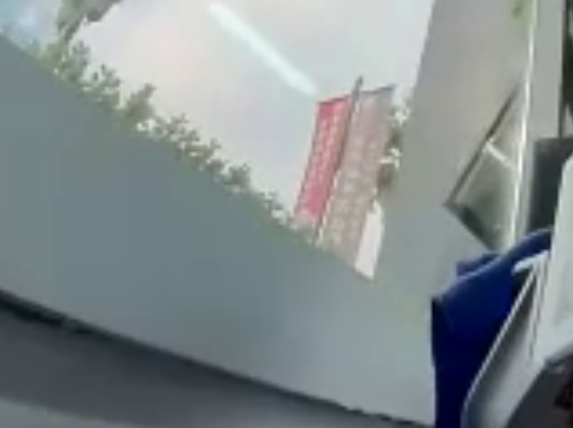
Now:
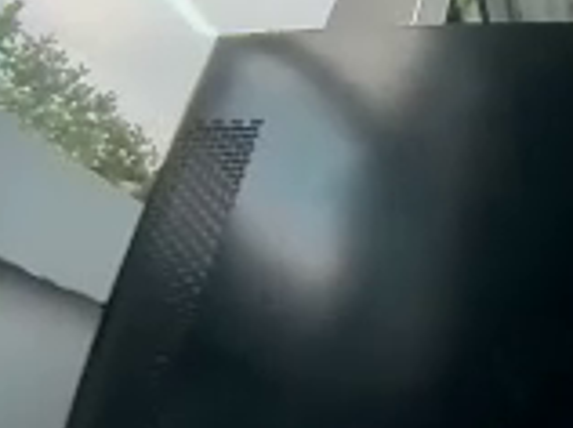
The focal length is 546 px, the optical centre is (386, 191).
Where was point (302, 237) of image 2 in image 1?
out of view
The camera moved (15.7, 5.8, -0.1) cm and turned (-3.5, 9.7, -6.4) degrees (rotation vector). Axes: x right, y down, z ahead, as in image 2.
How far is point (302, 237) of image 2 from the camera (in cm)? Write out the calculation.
Same point in image 1: out of view, so can't triangulate
Depth ≈ 27.0 cm
